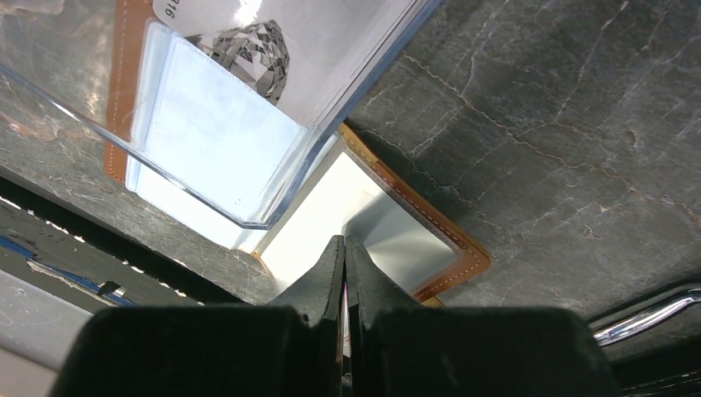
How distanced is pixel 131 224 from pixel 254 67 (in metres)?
0.145

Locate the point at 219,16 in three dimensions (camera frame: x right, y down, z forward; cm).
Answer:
(-4.2, -6.0, 11.5)

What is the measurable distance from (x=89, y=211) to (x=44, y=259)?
3.93 inches

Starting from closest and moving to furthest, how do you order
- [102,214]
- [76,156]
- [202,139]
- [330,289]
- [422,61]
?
1. [330,289]
2. [422,61]
3. [202,139]
4. [76,156]
5. [102,214]

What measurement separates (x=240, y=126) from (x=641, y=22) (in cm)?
13.1

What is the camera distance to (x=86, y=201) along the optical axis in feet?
0.683

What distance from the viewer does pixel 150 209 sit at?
19.7 centimetres

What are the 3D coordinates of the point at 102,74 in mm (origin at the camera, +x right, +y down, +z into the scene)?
(-100, -51, 143)

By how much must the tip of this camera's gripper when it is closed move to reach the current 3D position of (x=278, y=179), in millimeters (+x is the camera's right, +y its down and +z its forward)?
(-30, -26, 8)

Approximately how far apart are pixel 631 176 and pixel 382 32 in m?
0.095

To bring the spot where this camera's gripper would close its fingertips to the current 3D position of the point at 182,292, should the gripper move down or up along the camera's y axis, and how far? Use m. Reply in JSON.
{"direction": "down", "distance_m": 0.049}

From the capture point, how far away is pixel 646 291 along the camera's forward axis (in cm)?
14.9

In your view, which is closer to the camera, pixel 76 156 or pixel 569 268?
pixel 569 268

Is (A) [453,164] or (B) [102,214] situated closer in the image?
(A) [453,164]

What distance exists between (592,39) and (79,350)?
12.4 cm

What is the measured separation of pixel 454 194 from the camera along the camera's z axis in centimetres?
14.1

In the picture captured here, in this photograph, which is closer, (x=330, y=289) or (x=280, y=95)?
(x=330, y=289)

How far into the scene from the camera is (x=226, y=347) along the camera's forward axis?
0.104 ft

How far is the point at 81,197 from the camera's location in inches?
8.11

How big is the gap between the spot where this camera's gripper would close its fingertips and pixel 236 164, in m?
0.059

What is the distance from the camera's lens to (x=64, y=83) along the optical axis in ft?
0.497

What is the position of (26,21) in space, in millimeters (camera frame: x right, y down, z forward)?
(-123, -68, 136)

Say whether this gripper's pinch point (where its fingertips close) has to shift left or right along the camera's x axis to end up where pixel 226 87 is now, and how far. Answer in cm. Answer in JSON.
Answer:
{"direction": "left", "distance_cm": 4.5}

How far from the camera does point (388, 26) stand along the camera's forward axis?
0.347 ft

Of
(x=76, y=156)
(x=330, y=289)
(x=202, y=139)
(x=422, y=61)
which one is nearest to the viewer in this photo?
(x=330, y=289)

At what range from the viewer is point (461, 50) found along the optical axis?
0.347 feet

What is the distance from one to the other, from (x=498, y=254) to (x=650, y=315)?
0.064 m
